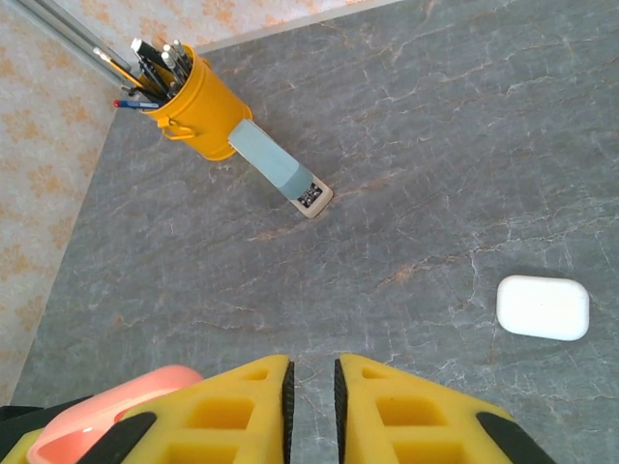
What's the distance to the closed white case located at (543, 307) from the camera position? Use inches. 10.8
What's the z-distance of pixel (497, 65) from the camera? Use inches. 14.9
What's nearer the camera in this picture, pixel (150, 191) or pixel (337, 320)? pixel (337, 320)
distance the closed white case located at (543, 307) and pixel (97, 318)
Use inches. 20.7
